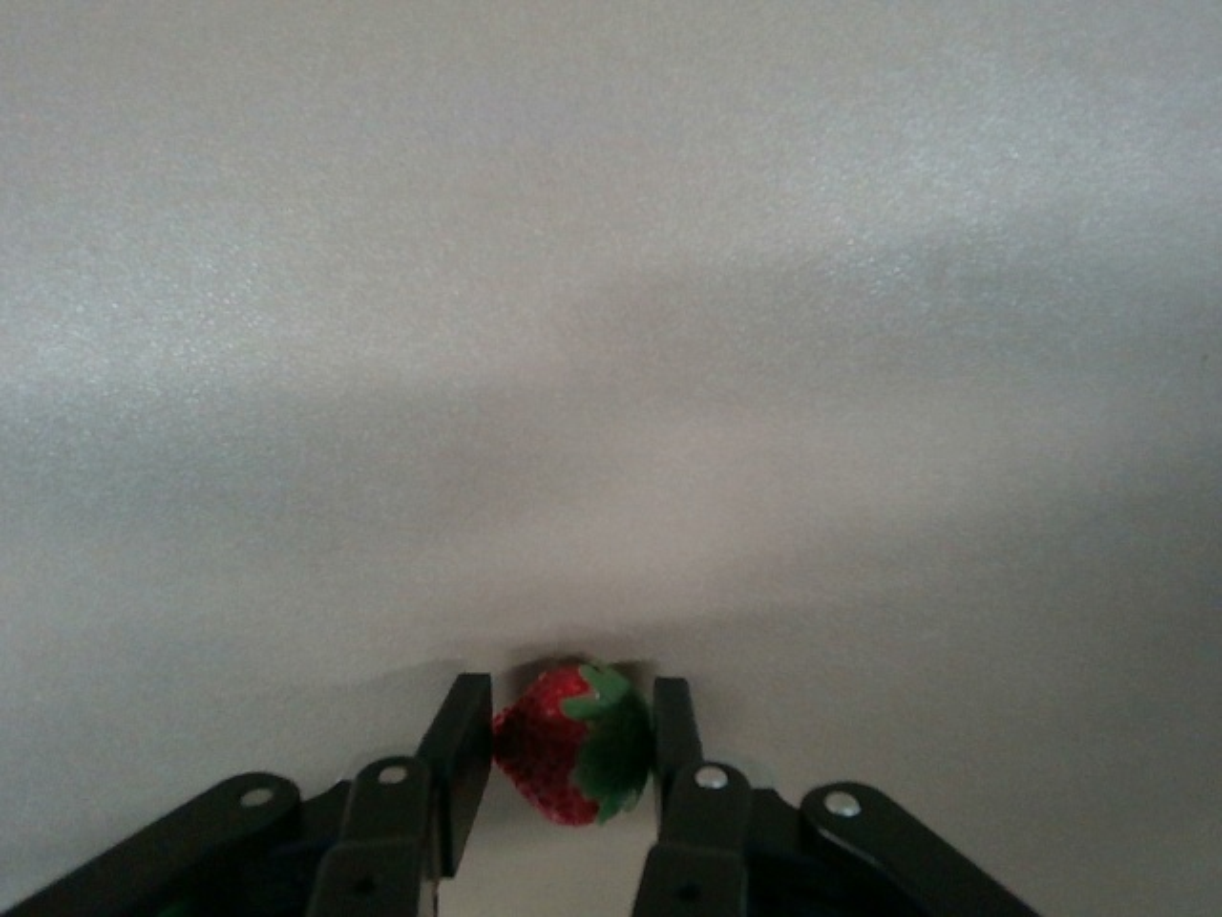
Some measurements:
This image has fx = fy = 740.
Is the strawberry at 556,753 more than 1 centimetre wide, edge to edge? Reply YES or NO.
YES
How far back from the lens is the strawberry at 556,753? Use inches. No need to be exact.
6 inches
